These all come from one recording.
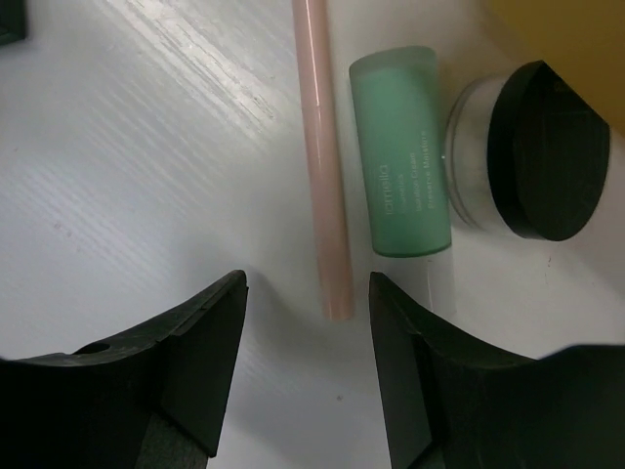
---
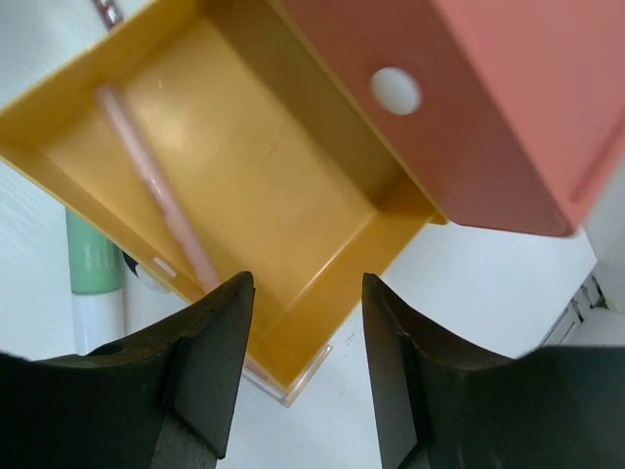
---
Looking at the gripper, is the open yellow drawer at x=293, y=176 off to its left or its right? left
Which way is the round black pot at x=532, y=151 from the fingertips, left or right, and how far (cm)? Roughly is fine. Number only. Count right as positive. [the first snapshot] 7
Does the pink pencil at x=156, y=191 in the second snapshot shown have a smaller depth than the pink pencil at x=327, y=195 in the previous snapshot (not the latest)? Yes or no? no
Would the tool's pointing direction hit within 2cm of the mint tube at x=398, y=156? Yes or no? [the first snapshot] no
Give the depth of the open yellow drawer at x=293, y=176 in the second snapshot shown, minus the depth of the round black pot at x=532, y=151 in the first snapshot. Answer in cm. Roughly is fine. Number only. 14
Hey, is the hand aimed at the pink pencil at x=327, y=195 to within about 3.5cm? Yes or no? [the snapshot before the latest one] yes
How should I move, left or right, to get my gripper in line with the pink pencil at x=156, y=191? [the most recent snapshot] left
